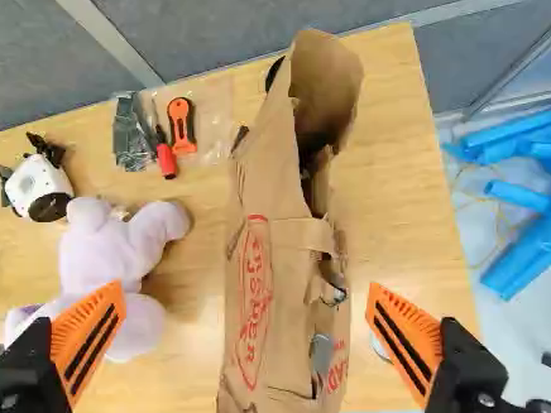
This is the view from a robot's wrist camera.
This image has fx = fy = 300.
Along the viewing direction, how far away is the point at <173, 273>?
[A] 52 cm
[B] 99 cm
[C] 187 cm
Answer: A
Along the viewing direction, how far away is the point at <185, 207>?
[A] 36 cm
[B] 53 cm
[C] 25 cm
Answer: B
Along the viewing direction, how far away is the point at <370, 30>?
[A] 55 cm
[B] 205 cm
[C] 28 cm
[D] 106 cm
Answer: A
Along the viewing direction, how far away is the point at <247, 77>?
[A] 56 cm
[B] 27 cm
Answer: A
